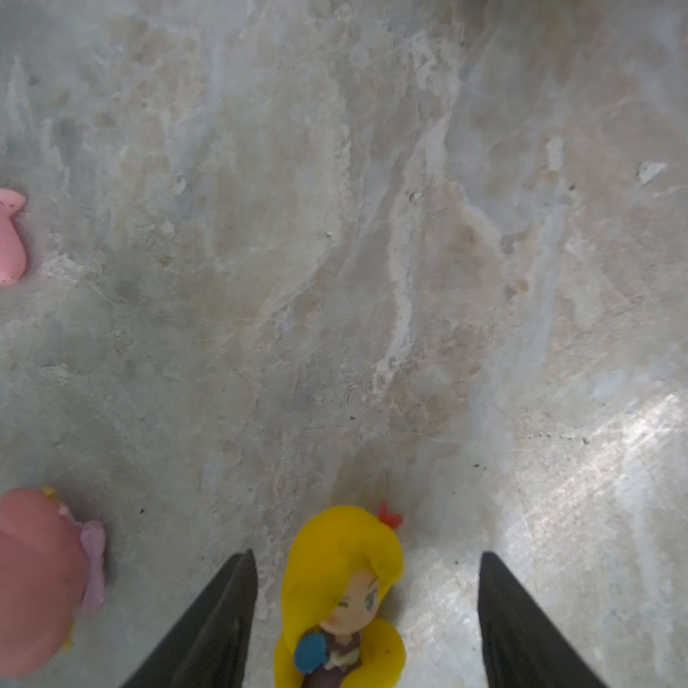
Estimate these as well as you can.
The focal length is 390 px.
### How long is a straight line from the fingertips to the yellow-haired doll (centimetres)? A rough figure will do.
I'd put it at 4 centimeters.

